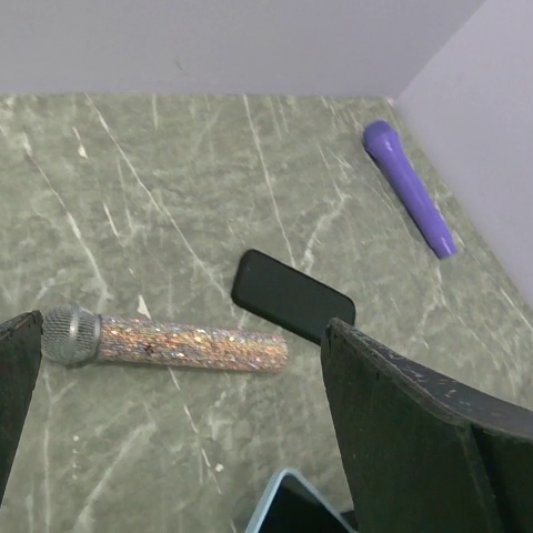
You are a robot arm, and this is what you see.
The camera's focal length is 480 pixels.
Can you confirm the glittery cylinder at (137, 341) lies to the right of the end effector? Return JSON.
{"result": false}
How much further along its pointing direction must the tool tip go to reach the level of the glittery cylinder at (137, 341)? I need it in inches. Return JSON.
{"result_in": 5.0}
